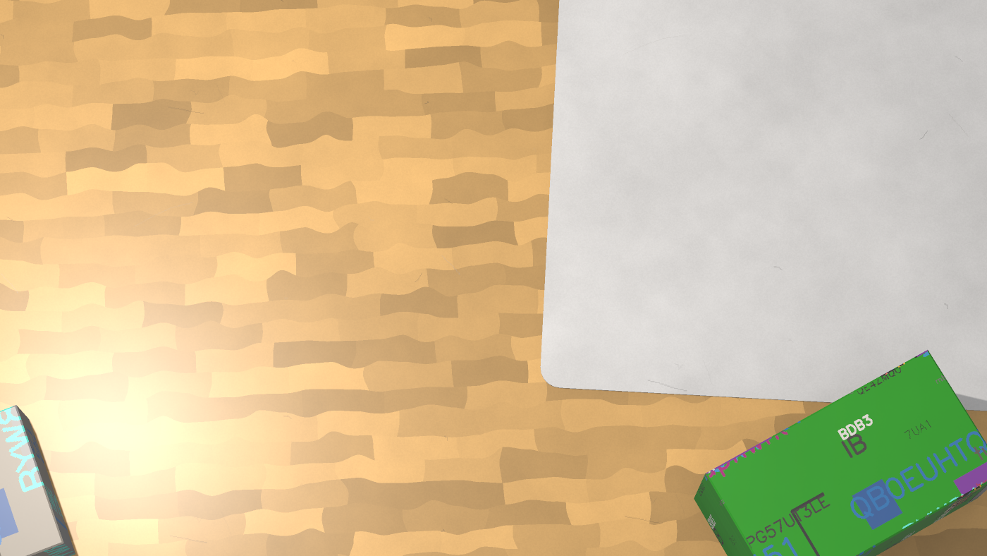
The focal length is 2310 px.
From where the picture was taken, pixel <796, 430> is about one hundred eleven centimetres away.
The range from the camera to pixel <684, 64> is one hundred twenty-three centimetres.
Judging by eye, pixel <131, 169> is one hundred twenty-one centimetres from the camera.
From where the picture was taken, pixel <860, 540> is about one hundred nine centimetres away.
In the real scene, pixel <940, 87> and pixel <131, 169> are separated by forty-three centimetres, point to point.
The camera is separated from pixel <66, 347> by one hundred nineteen centimetres.
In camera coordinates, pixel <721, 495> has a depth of one hundred ten centimetres.
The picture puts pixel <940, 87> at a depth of one hundred twenty-three centimetres.
